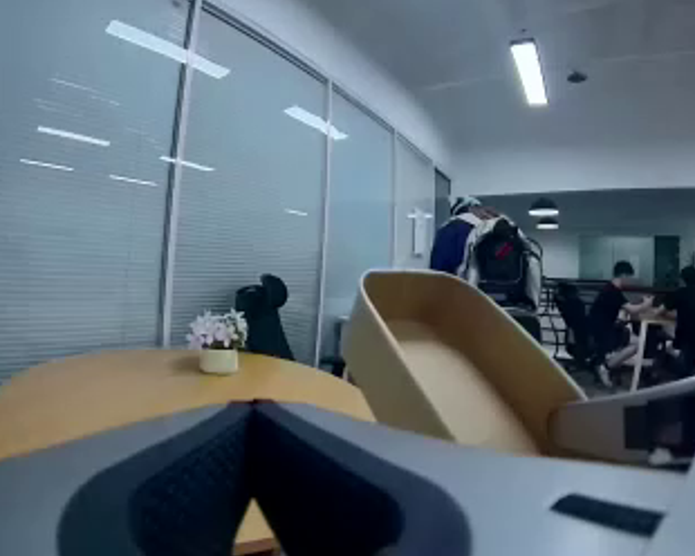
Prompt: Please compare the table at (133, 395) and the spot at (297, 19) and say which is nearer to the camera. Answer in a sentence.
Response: For the table at (133, 395) versus the spot at (297, 19), closer to the camera is the table at (133, 395).

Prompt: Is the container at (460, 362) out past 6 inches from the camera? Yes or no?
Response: yes

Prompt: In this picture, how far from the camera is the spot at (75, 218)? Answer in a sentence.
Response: The distance between the lens and the spot at (75, 218) is 34.5 inches.

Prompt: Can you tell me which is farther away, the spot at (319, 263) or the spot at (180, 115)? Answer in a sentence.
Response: When the spot at (319, 263) and the spot at (180, 115) are compared by camera distance, the farther is the spot at (319, 263).

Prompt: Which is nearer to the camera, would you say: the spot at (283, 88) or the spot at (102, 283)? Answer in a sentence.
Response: The spot at (283, 88) and the spot at (102, 283) differ in depth, and the closer of them is the spot at (102, 283).

